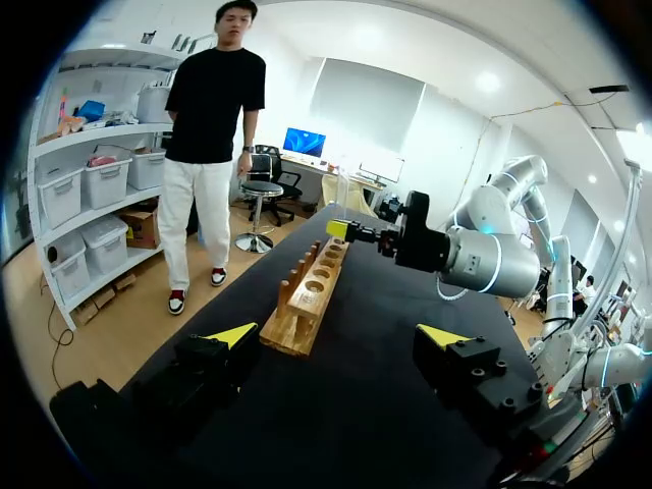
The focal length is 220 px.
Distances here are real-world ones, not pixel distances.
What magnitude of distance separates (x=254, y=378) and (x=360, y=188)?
2.310m

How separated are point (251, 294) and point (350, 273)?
0.231 metres

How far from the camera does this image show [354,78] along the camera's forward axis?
7.578 ft

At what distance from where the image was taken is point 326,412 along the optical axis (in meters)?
0.184

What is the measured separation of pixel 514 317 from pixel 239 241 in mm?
3520

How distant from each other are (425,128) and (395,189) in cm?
97.4

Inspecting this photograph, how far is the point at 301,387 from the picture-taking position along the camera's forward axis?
206mm

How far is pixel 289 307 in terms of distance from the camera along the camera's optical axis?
0.215 metres

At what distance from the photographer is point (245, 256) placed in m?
1.713

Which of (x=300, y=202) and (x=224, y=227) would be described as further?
(x=300, y=202)

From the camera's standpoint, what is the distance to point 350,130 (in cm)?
261.6

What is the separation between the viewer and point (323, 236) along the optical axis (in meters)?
0.617

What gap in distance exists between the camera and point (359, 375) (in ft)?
0.795

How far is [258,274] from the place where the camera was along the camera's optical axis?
374mm

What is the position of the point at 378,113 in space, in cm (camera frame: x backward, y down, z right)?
(-243.5, -182.0, 56.9)

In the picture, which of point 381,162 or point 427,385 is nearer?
point 427,385

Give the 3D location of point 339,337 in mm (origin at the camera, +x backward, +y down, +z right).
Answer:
(-296, 130, 5)

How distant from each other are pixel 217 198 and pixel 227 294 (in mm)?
888

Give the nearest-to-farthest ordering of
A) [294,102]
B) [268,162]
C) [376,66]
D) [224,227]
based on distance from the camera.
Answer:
[224,227] → [268,162] → [376,66] → [294,102]

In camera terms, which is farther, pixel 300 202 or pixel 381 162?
pixel 300 202

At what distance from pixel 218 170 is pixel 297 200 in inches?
79.30

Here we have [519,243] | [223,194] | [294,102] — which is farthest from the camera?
[294,102]

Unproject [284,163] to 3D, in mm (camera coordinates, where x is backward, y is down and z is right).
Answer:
(-2631, -1132, -680)
